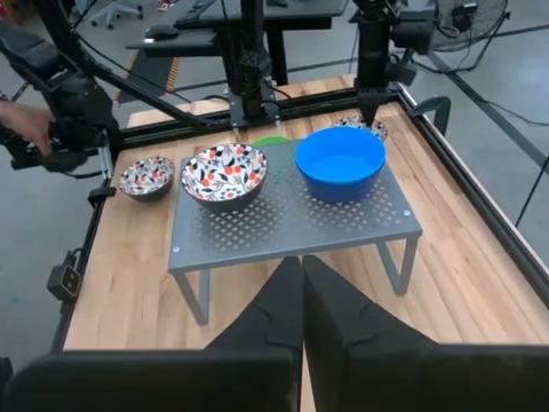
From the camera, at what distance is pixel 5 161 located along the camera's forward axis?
2.50 m

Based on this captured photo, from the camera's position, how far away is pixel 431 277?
584mm

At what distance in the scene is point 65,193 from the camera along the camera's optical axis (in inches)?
85.12

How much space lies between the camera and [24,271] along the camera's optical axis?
5.792 ft

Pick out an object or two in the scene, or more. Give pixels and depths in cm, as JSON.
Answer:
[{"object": "stand", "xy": [292, 234], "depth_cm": 47.9}]

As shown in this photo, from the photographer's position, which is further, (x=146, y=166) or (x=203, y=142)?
(x=203, y=142)

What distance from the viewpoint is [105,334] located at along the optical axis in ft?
1.88

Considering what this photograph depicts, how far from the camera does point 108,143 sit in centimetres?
89.1

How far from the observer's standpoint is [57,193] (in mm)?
2171

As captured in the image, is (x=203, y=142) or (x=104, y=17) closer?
(x=203, y=142)

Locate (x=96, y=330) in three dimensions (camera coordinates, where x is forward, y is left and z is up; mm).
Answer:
(580, 284, -198)

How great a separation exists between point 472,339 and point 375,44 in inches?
20.47

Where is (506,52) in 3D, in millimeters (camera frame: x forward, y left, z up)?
(2782, -1721, 1144)

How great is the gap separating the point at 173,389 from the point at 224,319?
562 millimetres

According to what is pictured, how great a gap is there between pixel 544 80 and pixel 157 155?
2670 millimetres

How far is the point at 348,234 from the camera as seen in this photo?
468mm

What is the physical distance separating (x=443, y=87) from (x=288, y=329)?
2850 mm

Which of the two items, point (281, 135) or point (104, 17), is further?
point (104, 17)
